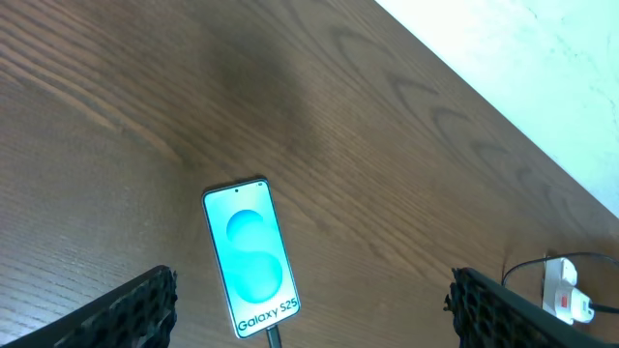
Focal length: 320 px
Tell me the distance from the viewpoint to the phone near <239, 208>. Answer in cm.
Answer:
I'd estimate 31.5 cm.
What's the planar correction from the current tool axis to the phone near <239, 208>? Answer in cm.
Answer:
Shift 7.3 cm to the left and 9.7 cm down.
